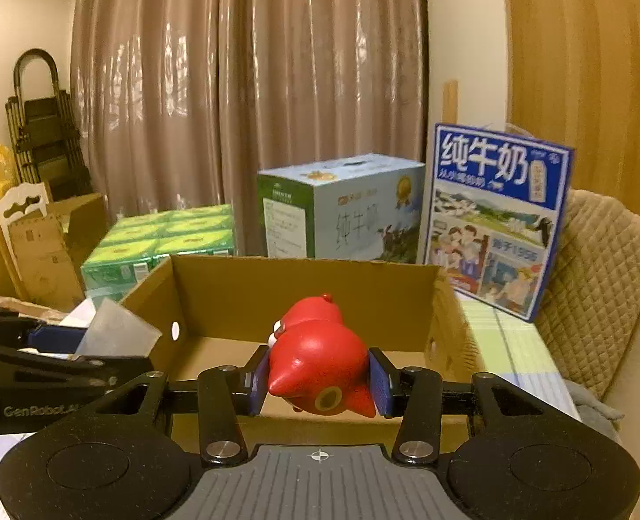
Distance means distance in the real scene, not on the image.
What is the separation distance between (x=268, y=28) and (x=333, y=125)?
21.02 inches

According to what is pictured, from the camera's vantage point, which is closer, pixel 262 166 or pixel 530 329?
pixel 530 329

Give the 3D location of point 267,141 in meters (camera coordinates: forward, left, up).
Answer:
(1.353, 0.228, 0.516)

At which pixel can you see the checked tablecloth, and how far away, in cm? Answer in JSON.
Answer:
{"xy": [509, 345], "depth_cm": 40.9}

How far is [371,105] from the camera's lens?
122.7 centimetres

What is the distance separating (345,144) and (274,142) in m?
0.309

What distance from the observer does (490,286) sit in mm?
489

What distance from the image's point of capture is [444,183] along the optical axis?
502 millimetres

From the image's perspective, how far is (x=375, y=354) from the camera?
0.395 ft

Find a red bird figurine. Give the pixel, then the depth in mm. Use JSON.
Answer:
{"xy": [320, 362], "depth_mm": 115}

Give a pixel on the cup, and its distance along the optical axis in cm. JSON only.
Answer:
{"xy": [115, 333], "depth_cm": 17.7}

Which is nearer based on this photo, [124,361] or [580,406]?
[124,361]

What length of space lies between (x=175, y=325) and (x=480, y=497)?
0.423m

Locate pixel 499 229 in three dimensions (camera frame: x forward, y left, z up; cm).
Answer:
(45.2, -27.5, 5.0)

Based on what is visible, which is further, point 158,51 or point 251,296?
point 158,51

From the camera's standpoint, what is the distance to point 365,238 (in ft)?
1.618

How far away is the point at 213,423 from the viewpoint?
64 millimetres

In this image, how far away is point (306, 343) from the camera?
0.119 m

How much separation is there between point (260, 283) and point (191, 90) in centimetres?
133.5

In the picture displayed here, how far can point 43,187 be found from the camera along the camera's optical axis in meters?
1.113
